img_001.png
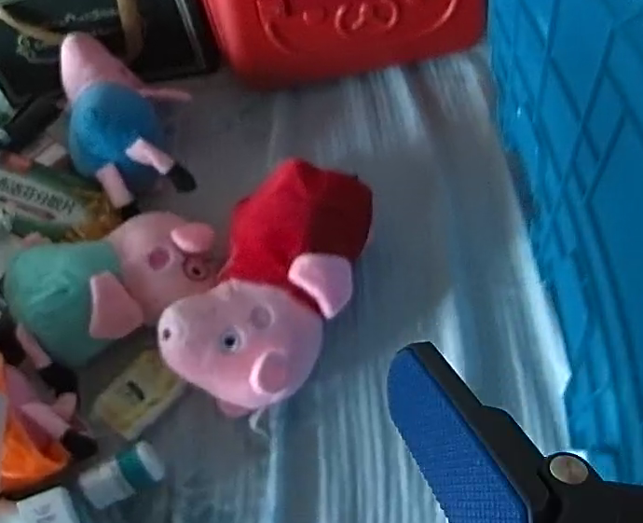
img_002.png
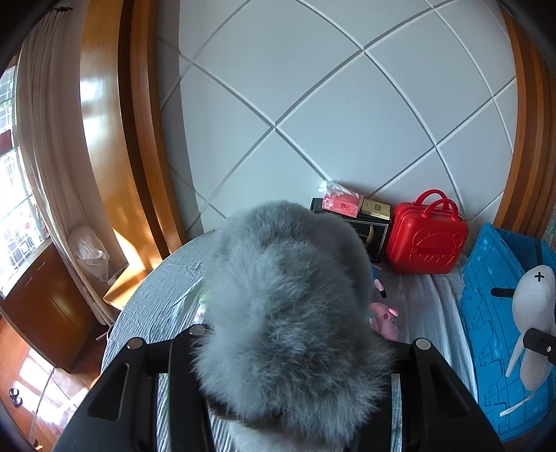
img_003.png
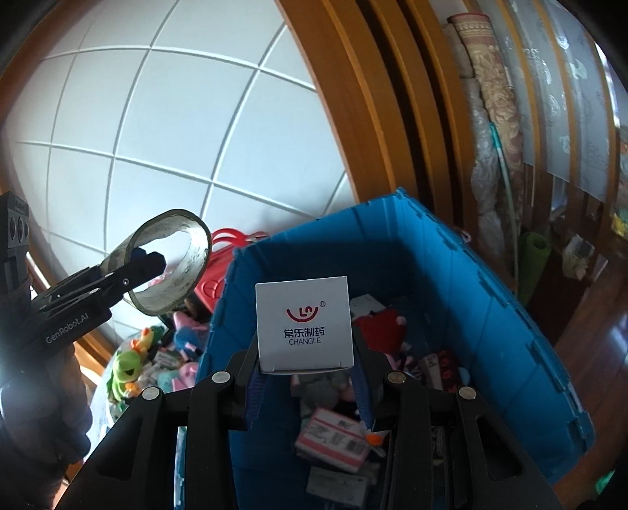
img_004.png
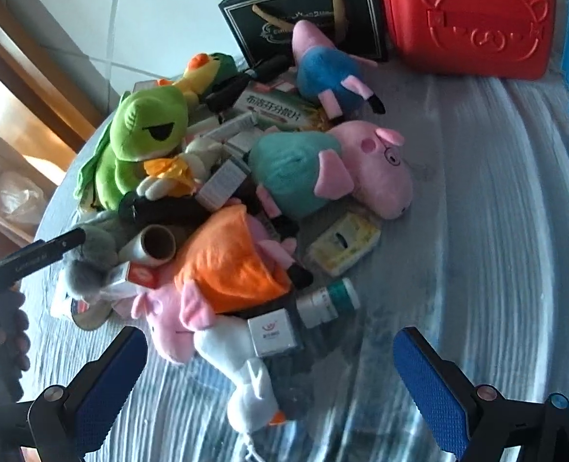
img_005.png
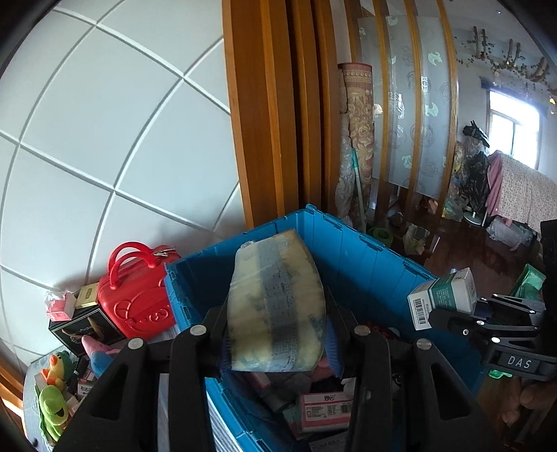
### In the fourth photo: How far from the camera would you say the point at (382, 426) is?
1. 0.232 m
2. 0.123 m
1

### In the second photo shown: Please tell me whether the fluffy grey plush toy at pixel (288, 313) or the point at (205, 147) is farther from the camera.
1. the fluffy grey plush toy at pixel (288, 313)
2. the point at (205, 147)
2

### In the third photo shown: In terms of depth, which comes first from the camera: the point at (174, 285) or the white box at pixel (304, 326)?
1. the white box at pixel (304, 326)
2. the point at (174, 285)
1

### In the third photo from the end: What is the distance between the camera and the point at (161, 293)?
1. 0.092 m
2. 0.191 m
2

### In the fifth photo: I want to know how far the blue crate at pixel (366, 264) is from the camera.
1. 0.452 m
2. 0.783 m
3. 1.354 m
1

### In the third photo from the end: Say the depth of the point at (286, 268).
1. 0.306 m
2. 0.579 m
2

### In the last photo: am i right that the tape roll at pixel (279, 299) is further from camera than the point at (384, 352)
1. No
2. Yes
2

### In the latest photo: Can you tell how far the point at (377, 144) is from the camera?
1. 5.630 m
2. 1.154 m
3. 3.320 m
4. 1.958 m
2

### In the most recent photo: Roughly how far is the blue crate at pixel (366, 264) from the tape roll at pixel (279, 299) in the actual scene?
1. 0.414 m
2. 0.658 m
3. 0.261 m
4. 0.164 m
1

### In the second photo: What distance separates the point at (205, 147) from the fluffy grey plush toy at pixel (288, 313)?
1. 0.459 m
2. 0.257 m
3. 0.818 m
3

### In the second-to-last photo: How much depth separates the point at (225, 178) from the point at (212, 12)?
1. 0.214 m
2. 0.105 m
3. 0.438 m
1

